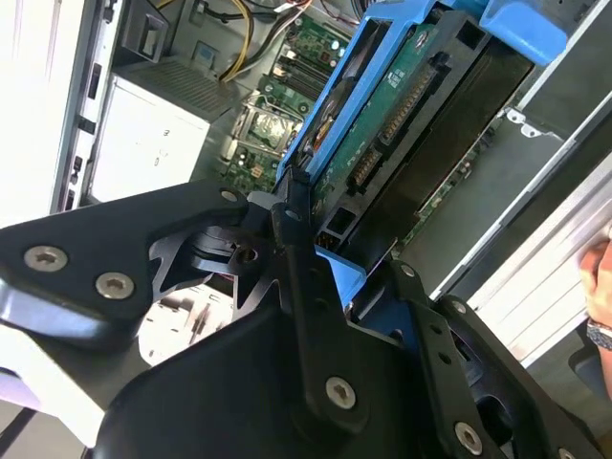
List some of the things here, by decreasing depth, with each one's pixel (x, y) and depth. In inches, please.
- wristwatch: [601, 334], 19.9 in
- green motherboard: [248, 170], 18.0 in
- green motherboard: [274, 93], 16.2 in
- green motherboard: [314, 42], 15.2 in

